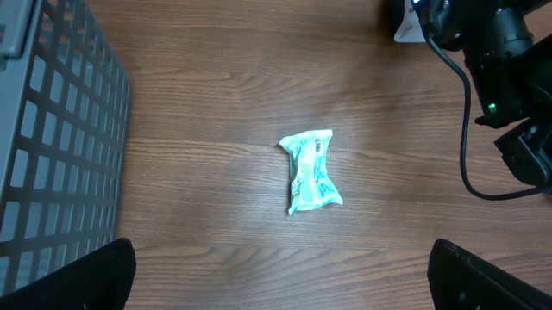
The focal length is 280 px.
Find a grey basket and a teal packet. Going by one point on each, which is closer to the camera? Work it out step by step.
Grey basket: pixel (64, 80), depth ~ 24.4 cm
Teal packet: pixel (315, 193), depth ~ 42.4 cm
Depths: 24.4 < 42.4
Answer: grey basket
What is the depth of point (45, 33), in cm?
21.8
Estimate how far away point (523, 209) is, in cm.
48.1
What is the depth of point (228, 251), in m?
0.417
